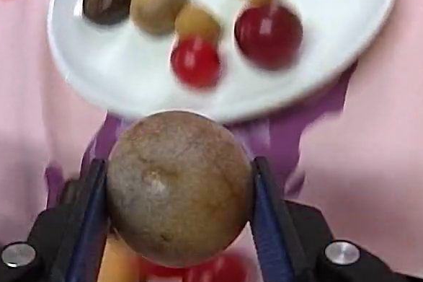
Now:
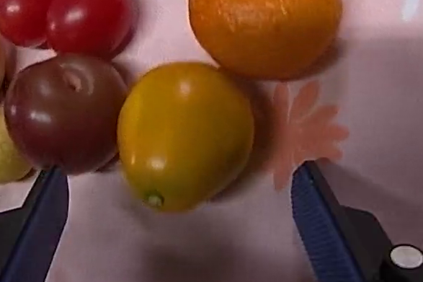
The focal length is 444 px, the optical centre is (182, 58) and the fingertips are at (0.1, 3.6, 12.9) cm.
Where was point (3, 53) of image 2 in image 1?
[138, 275]
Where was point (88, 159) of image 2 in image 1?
out of view
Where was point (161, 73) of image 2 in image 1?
out of view
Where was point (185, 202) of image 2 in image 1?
out of view
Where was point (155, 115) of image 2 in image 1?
out of view
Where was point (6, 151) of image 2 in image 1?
out of view
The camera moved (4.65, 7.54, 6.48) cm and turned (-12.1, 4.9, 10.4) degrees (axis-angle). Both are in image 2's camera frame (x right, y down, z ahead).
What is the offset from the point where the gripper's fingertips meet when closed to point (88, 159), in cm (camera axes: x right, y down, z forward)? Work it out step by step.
Same point in image 1: out of view, so can't triangulate
Estimated depth: about 12.9 cm
Right of the camera = (x - centre x) * depth / focal length = (88 - 182) * 12.9 / 444 = -2.7 cm
Down from the camera = (y - centre y) * depth / focal length = (159 - 58) * 12.9 / 444 = 2.9 cm
From the fingertips = (right, down, depth) - fingertips = (-2.7, 2.9, 12.9) - (0.1, 3.6, 12.9) = (-2.8, -0.7, 0.0) cm
Would the fingertips close on that exact spot? maybe
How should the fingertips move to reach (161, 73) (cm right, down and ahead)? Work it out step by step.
Same point in image 1: out of view, so can't triangulate
Estimated depth: about 11.9 cm
Right of the camera = (x - centre x) * depth / focal length = (161 - 182) * 11.9 / 444 = -0.6 cm
Down from the camera = (y - centre y) * depth / focal length = (73 - 58) * 11.9 / 444 = 0.4 cm
From the fingertips = (right, down, depth) - fingertips = (-0.6, 0.4, 11.9) - (0.1, 3.6, 12.9) = (-0.7, -3.2, -1.0) cm
Would the fingertips close on that exact spot? no
